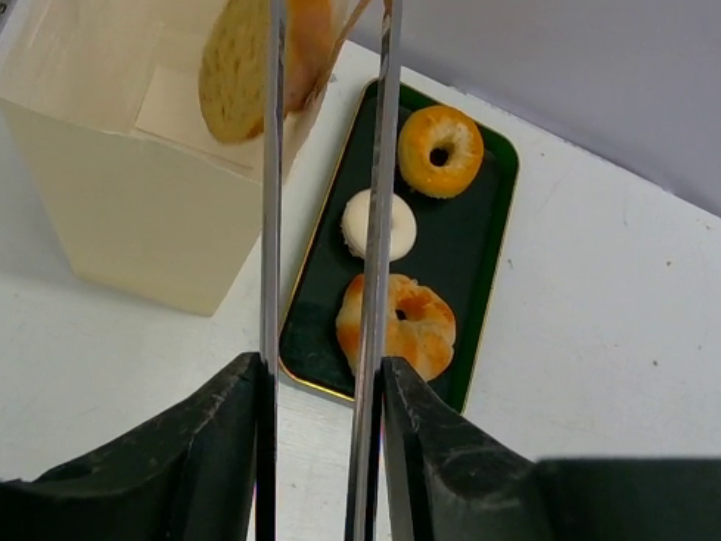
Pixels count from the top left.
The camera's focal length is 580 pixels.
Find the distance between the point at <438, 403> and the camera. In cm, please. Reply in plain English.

Maybe 10.7 centimetres.

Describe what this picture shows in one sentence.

A gripper's two metal fingers reach over a white table with a cream paper bag holding a piece of bread and a dark tray with two baked rings and a small white round item.

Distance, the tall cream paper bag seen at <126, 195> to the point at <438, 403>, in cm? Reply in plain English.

Straight line: 21.6 centimetres.

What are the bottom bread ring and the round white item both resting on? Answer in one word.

Tray

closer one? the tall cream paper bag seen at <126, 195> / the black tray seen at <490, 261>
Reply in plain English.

The tall cream paper bag, I think.

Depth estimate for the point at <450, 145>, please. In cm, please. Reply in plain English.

I'd estimate 57.4 centimetres.

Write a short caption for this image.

Gripper above bakery items and paper bag

